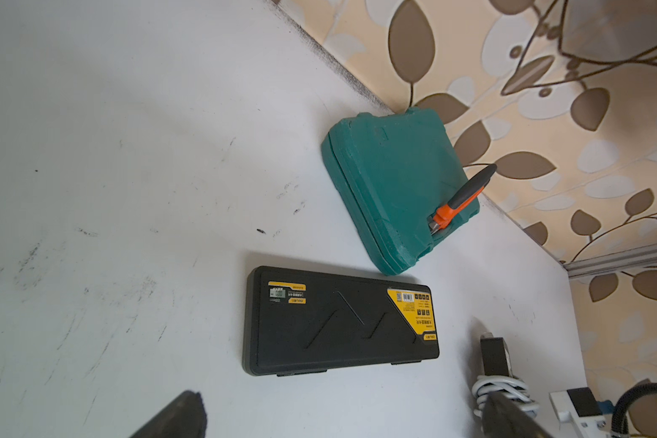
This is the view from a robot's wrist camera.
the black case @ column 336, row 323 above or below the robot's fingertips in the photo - above
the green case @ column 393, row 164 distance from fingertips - 12.3 in
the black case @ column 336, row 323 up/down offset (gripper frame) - 4.2 in down
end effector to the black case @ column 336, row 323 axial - 6.3 in
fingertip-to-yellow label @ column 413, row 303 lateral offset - 3.5 in right
